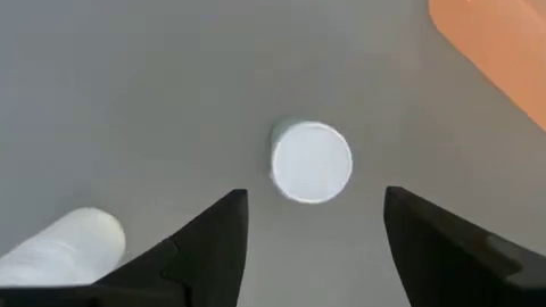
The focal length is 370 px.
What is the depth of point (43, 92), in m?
0.17
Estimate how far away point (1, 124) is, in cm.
17.2
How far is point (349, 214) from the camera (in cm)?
19.8
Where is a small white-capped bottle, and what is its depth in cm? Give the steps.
Position in the image: (313, 162)
Edge pixels: (270, 162), (353, 162)
Apparent size = 353 - 270 = 83 px
Real size: about 2.9 cm
Depth = focal length * real size / apparent size = 370 * 2.9 / 83 = 12.9 cm
